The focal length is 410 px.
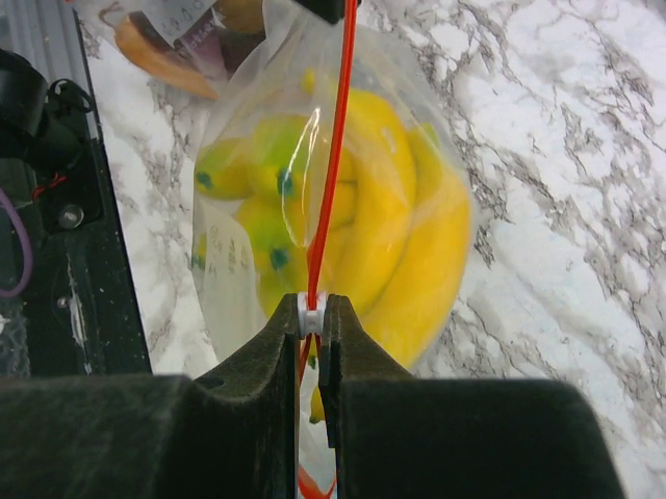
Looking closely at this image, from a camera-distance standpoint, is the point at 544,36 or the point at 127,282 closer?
the point at 127,282

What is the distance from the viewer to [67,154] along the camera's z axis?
47.8 cm

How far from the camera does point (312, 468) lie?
1.280 ft

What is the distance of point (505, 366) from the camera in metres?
0.409

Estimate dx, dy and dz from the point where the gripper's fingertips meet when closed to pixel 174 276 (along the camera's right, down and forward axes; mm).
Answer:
(-173, 9, 309)

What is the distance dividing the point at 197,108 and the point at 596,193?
0.479 m

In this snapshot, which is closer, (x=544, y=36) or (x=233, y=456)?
(x=233, y=456)

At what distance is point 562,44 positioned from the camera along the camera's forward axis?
497 millimetres

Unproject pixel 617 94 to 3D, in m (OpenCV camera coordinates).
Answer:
(0.332, -0.185, 0.475)

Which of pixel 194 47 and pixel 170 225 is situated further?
pixel 170 225

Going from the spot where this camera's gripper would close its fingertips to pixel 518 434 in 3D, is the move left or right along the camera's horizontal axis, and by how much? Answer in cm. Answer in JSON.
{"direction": "right", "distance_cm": 2.1}

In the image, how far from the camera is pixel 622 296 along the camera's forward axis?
41.7 cm

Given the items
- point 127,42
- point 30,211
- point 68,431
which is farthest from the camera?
point 30,211

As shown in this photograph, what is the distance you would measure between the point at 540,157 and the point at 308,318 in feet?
1.419

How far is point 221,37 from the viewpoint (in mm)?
413

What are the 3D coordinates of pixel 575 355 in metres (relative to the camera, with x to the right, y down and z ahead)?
(0.242, 0.104, 0.407)

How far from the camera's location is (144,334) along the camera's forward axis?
445mm

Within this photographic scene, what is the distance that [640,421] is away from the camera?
1.271 feet

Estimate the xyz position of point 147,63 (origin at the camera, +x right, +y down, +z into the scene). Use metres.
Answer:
(-0.214, -0.214, 0.462)

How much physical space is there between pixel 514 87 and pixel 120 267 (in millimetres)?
508

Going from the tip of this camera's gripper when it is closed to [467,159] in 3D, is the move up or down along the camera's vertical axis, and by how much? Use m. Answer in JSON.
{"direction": "up", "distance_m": 0.123}

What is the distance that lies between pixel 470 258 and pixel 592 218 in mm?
141

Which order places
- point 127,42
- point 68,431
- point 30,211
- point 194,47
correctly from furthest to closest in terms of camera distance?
point 30,211, point 127,42, point 194,47, point 68,431

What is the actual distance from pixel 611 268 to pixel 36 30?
784mm

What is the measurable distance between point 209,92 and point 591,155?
1.457 ft

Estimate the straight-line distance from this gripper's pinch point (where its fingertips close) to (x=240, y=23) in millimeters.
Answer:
364

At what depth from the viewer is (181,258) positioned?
463 millimetres
